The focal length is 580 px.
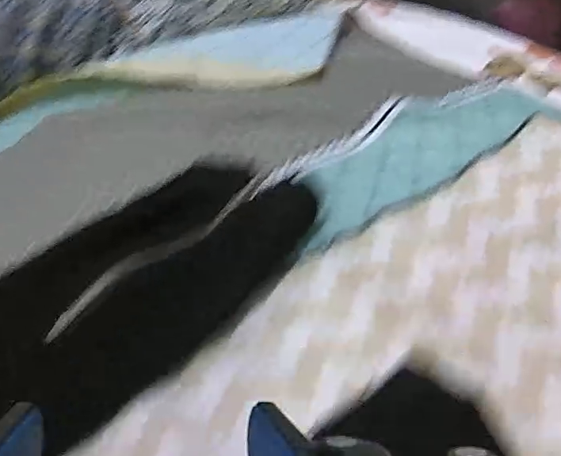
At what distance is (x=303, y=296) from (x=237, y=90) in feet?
0.872

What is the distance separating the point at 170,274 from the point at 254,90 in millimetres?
243

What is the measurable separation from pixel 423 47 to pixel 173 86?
244mm

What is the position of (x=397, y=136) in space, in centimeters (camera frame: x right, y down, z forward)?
(8.5, -6.5, 41.7)

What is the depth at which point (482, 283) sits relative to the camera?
29.6 cm

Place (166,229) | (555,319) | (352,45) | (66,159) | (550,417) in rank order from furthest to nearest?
1. (352,45)
2. (66,159)
3. (166,229)
4. (555,319)
5. (550,417)

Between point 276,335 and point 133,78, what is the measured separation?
1.189 feet

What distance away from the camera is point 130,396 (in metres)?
0.272

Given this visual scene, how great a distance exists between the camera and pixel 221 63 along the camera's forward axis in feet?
1.814

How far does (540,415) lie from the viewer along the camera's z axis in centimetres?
23.0

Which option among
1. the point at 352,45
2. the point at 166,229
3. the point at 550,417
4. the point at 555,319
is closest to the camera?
the point at 550,417

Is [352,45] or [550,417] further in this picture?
[352,45]

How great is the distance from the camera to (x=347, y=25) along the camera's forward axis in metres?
0.606

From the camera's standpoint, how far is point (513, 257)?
30.6cm

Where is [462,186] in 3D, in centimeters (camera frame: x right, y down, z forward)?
(11.5, -2.7, 35.9)

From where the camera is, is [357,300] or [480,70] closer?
[357,300]

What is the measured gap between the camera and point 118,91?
563mm

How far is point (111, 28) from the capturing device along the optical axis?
602 mm

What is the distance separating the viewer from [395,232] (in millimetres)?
339

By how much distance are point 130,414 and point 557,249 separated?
24.2cm

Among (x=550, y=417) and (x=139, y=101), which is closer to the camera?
(x=550, y=417)

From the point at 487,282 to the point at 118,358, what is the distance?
0.641ft

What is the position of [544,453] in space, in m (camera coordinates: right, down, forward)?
(0.114, 0.088, 0.216)
